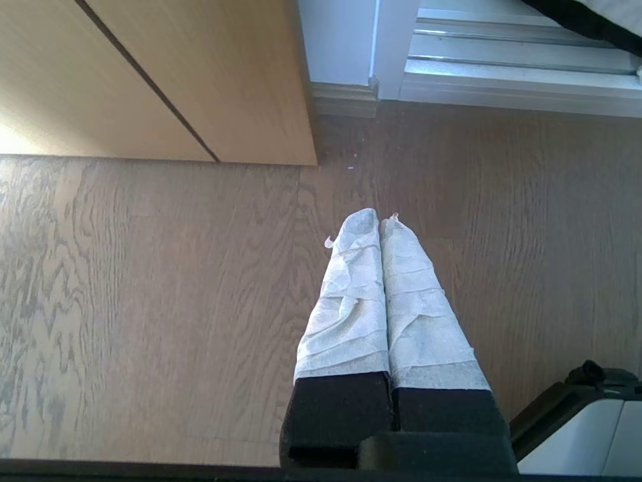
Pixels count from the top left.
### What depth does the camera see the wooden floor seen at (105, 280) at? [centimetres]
68.8 cm.

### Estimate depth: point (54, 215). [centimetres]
70.5 cm.

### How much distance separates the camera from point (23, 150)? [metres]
0.689 m.

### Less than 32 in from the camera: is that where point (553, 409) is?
Yes.

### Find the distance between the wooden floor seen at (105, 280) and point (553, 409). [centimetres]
63.6 cm.

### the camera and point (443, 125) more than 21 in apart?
Yes.

